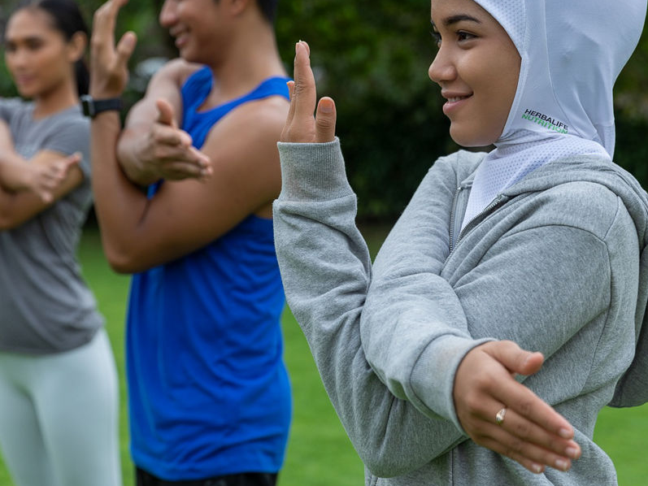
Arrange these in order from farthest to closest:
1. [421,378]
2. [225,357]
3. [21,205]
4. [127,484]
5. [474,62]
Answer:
[127,484] > [21,205] > [225,357] > [474,62] > [421,378]

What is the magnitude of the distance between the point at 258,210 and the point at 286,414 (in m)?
0.53

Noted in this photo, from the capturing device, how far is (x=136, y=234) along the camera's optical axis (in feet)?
8.54

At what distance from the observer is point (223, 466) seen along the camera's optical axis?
2.64 metres

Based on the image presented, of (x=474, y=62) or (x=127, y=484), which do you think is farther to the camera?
(x=127, y=484)

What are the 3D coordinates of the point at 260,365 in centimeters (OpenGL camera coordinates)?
(-16, -31, -272)

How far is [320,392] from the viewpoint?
6.77m

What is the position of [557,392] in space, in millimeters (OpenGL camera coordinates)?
(313, -201, -1468)

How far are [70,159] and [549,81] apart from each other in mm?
2238

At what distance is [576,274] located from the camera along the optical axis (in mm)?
1417

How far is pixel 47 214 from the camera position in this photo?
362 centimetres

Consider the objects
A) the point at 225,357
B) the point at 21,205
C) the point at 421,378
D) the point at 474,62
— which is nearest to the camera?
the point at 421,378

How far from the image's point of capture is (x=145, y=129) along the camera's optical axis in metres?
2.71

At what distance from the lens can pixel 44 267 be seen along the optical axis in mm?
3574

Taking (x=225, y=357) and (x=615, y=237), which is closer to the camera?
(x=615, y=237)

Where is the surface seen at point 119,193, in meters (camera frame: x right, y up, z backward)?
(-0.50, 0.12, -2.65)

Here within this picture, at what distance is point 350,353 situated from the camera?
1.49 m

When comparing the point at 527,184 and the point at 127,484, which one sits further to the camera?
the point at 127,484

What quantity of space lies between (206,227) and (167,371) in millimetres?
396

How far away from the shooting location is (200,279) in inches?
106

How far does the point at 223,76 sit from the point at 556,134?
1.39 meters

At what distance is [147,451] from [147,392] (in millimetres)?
147

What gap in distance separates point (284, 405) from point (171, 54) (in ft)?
32.0
